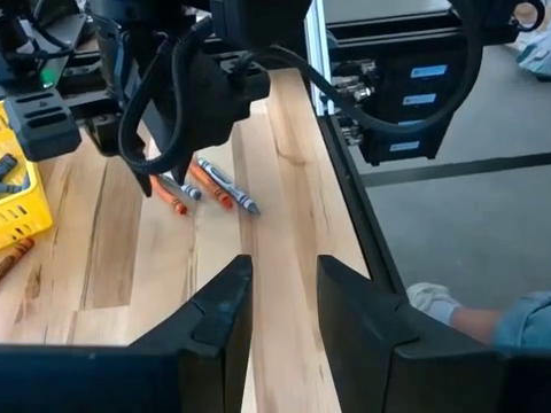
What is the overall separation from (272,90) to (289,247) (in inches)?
9.03

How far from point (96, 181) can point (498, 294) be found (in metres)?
1.231

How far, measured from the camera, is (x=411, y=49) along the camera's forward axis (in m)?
0.483

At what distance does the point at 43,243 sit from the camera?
12.38 inches

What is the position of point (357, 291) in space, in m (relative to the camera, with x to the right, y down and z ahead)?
(0.017, 0.018, 0.080)

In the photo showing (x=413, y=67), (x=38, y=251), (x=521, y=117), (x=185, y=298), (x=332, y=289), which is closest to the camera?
(x=332, y=289)

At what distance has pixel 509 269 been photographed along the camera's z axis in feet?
4.066

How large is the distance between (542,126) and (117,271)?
1.949 m

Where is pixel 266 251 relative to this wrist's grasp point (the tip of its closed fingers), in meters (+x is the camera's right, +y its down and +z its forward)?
(-0.011, 0.017, 0.195)

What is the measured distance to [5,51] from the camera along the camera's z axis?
0.417 metres

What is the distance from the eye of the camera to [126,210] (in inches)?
13.26

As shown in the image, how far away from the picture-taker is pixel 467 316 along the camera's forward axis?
0.655 meters

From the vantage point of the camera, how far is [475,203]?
1.421 m

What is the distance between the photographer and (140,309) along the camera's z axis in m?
0.274

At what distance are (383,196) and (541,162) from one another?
676mm

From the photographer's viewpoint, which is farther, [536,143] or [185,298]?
[536,143]

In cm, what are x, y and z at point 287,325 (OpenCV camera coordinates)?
(0.8, 8.4, 26.4)

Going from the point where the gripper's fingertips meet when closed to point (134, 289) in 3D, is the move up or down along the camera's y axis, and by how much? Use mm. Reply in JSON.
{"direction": "down", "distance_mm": 45}

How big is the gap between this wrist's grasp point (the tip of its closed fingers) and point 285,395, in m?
0.160

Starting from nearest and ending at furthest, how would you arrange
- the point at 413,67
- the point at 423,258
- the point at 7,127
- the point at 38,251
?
the point at 38,251, the point at 7,127, the point at 413,67, the point at 423,258

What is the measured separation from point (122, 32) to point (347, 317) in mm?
206

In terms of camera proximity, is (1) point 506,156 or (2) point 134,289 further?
(1) point 506,156

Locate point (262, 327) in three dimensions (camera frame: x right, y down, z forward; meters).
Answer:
(-0.010, 0.086, 0.263)

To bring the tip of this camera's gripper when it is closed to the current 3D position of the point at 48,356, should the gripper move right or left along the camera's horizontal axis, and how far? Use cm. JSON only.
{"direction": "left", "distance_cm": 2.4}

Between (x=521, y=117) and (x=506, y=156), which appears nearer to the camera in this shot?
(x=506, y=156)

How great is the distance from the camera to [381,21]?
1.661ft

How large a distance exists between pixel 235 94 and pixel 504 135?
1.773 meters
